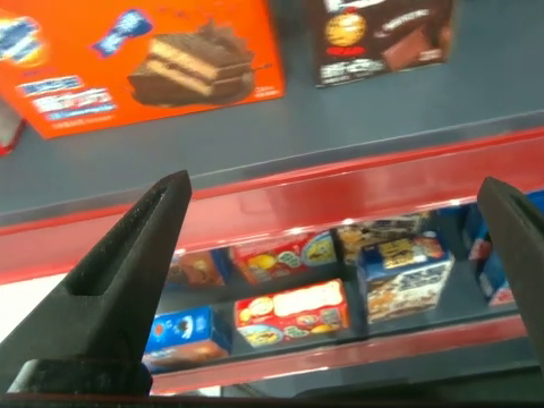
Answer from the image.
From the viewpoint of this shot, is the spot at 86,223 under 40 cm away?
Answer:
Yes.
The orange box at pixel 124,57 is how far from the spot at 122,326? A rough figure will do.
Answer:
Approximately 19 cm.
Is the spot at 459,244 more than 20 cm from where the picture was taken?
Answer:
Yes.
